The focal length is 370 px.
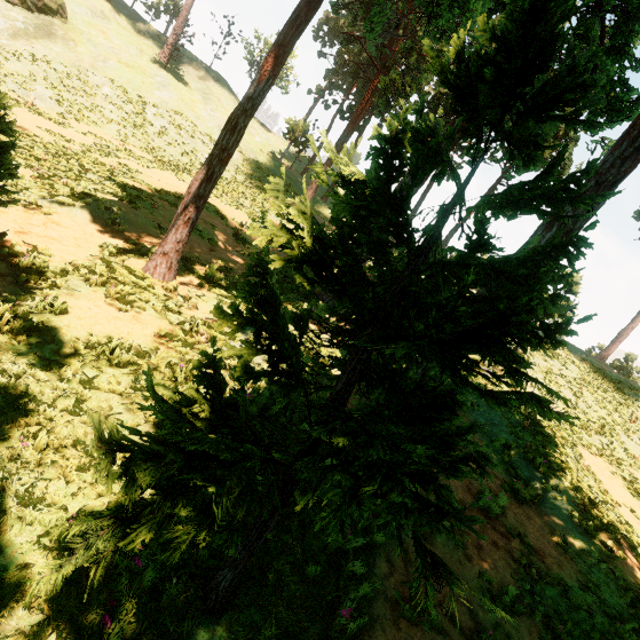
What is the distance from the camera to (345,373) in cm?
332

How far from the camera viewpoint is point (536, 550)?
28.3 ft

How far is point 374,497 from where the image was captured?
2209 mm

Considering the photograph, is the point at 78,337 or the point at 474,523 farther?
the point at 78,337

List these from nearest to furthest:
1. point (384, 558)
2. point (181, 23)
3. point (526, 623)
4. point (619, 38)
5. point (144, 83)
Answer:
1. point (384, 558)
2. point (526, 623)
3. point (619, 38)
4. point (144, 83)
5. point (181, 23)

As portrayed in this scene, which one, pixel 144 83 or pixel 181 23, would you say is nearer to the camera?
pixel 144 83

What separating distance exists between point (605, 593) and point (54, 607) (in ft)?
33.9

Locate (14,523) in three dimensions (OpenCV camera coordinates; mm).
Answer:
(-3308, 2193, 4201)

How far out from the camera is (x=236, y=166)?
3356 cm

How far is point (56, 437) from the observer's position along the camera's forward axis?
5.24 metres

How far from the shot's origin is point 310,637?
4585mm

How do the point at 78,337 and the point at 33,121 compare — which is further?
the point at 33,121

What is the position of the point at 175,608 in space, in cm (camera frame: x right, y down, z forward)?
(-148, 296, 398)

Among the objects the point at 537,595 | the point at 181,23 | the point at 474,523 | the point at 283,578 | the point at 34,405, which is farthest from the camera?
the point at 181,23

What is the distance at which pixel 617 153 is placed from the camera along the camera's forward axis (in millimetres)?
6413

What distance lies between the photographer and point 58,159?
15434 millimetres

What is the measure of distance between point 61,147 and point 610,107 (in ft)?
77.0

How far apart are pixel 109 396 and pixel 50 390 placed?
30.8 inches

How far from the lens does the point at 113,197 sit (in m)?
13.4

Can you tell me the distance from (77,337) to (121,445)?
5.36 meters

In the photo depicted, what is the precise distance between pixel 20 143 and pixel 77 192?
755 cm

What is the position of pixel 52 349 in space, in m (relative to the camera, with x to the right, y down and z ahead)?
(-4.45, 0.47, 6.28)

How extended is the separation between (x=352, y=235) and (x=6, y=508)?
4.84 meters
